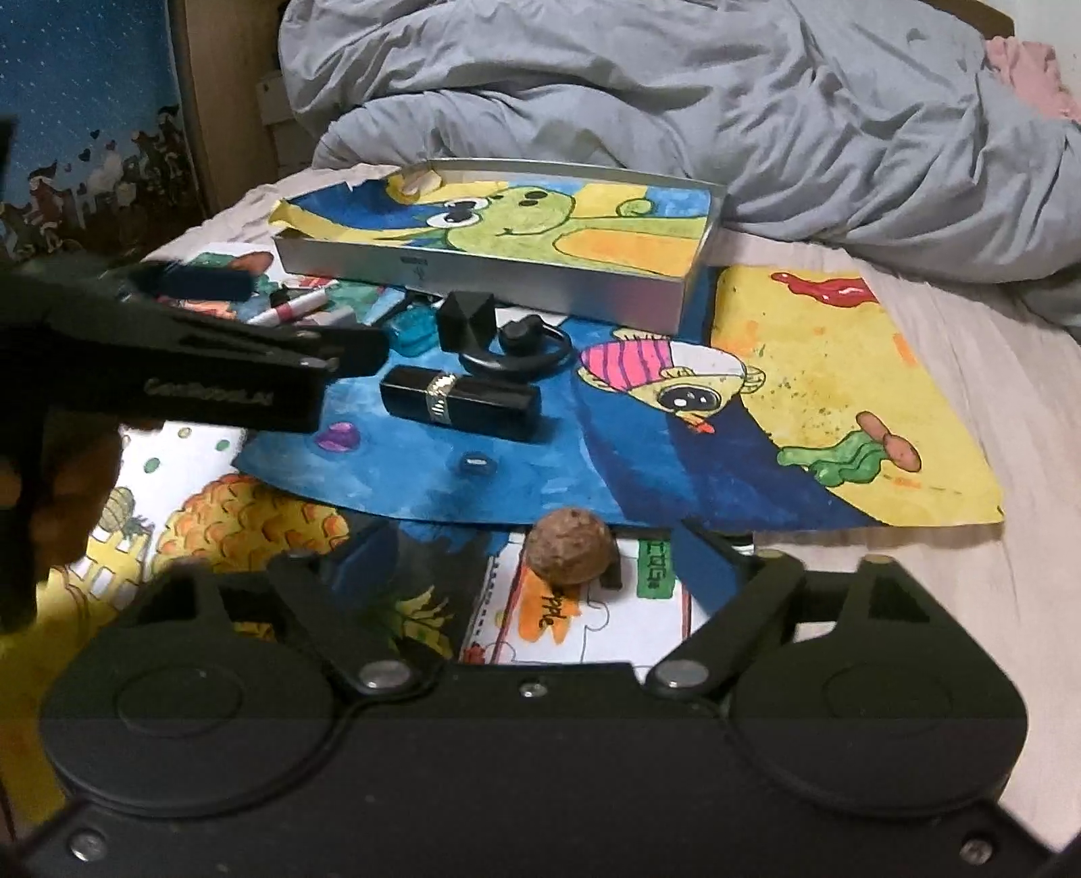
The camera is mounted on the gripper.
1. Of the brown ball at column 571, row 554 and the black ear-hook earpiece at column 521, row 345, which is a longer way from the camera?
the black ear-hook earpiece
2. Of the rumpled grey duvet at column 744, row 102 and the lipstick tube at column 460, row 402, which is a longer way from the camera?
the rumpled grey duvet
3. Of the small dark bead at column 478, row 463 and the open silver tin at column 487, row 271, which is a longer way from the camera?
the open silver tin
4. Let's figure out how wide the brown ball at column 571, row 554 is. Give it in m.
0.027 m
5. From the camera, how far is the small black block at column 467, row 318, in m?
0.280 m
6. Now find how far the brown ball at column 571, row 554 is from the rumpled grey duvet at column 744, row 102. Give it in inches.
18.8 in
